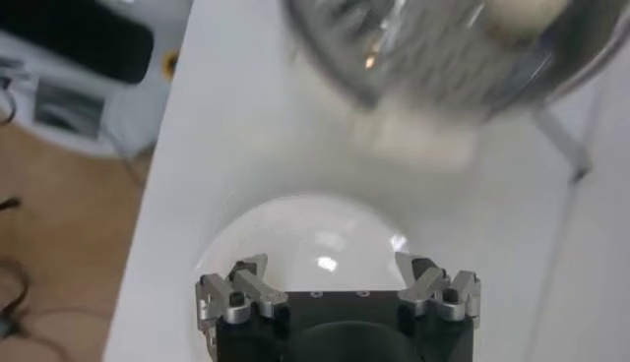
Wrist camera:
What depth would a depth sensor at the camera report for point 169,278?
41.5 cm.
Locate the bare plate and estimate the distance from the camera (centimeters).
296,231, 42.2 cm
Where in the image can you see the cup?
Not in frame.
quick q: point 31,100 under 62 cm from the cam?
No.
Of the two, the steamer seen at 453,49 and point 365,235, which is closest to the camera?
The steamer seen at 453,49.
